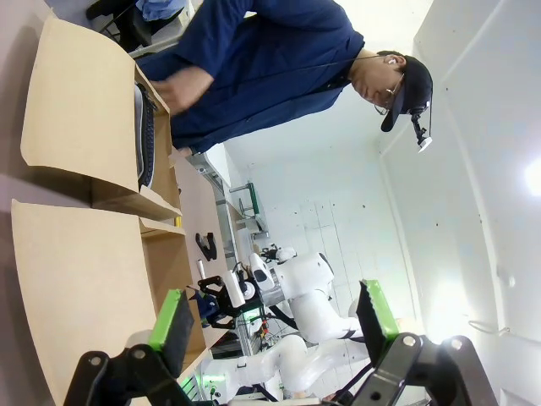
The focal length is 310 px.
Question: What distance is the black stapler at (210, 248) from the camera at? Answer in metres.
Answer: 1.00

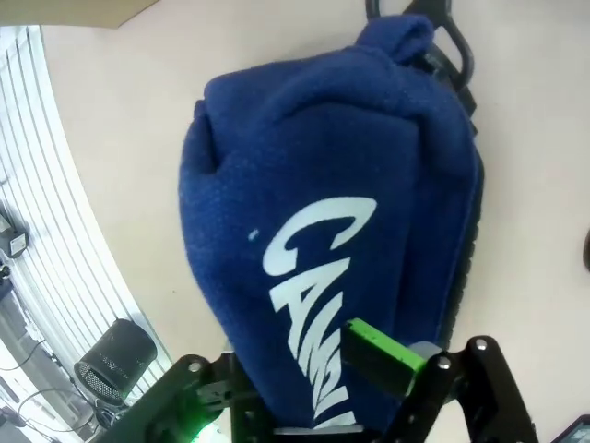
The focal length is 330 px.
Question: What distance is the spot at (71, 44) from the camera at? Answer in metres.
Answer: 0.13

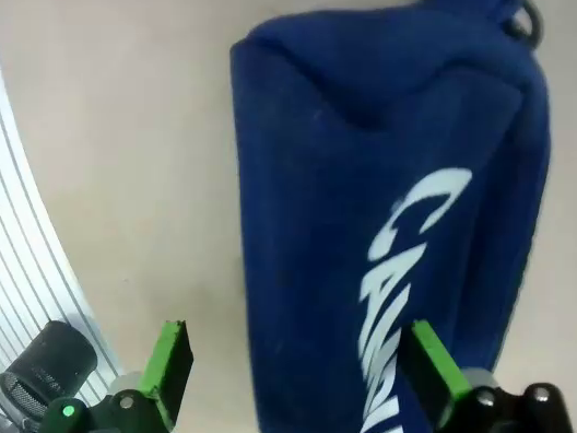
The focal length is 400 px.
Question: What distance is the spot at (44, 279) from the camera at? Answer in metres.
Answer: 0.37

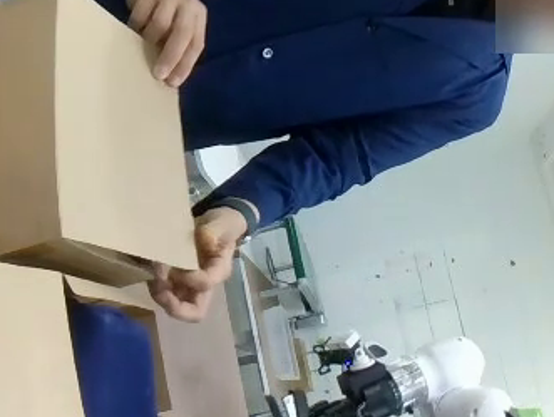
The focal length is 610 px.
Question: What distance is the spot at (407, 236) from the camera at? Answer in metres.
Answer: 3.66

